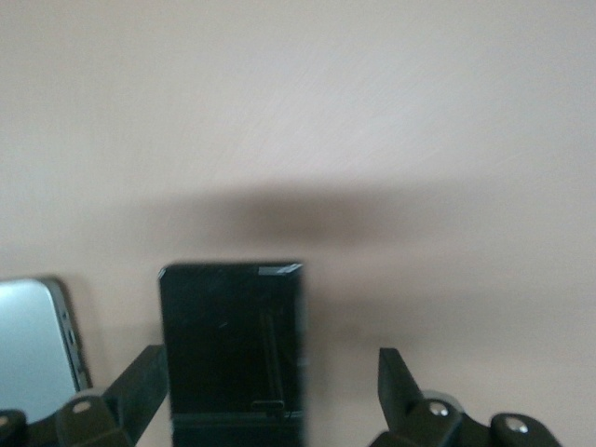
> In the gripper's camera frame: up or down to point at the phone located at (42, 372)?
down
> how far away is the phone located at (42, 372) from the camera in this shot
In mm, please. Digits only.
190
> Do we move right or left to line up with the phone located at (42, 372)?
left
